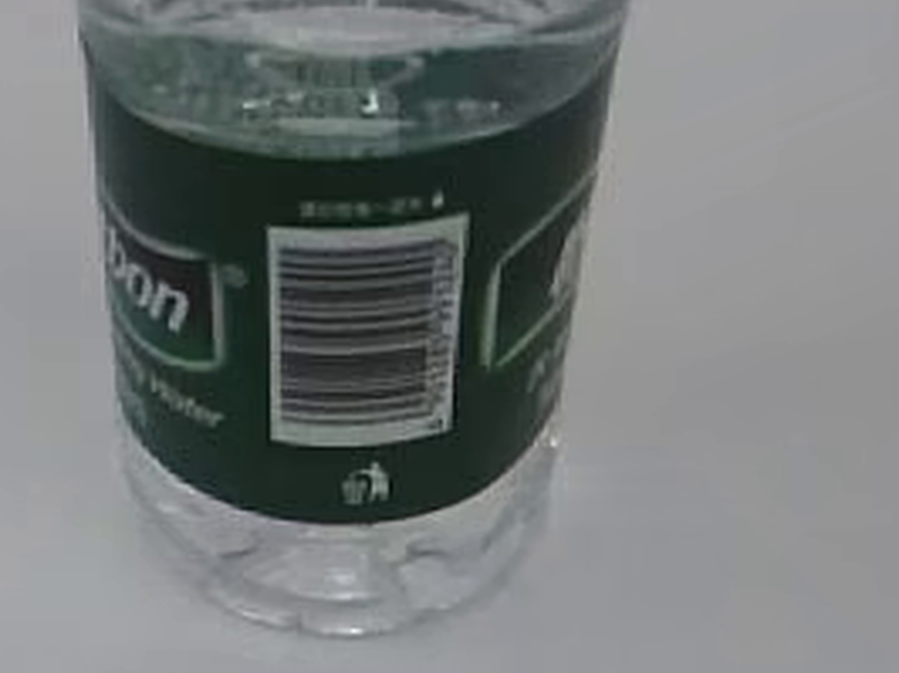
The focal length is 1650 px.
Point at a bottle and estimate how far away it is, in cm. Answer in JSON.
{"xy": [346, 204], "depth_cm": 17.0}
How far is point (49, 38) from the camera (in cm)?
33.5
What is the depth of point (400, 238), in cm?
17.4
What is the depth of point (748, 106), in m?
0.313
